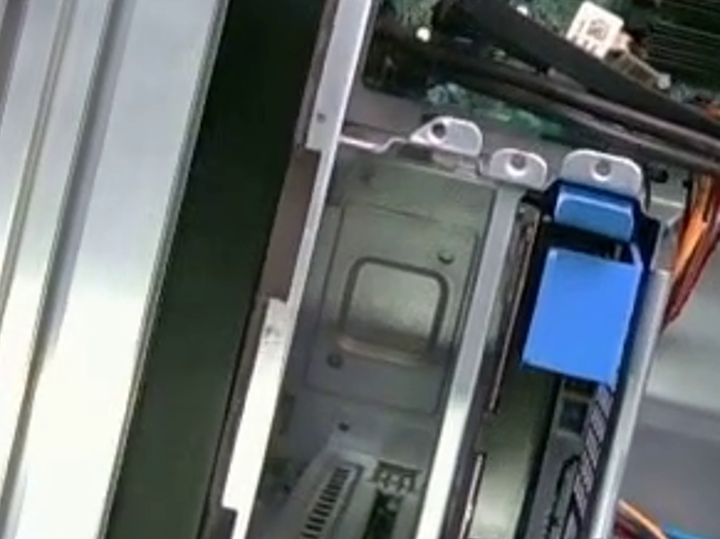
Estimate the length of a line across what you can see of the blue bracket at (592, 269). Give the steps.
True size ≈ 4.0 cm
Edges: (570, 376), (608, 195)
Size in the image = √((608 - 570)² + (376 - 195)²) = 185 px
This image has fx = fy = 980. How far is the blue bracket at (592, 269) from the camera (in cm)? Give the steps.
Distance from the camera = focal length × true size / size in the image = 980 × 4.0 / 185 = 21.2 cm
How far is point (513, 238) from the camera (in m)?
0.216
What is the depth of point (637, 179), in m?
0.209
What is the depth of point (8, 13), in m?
0.369
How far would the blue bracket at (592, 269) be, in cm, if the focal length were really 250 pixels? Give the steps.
Distance from the camera = focal length × true size / size in the image = 250 × 4.0 / 185 = 5.4 cm
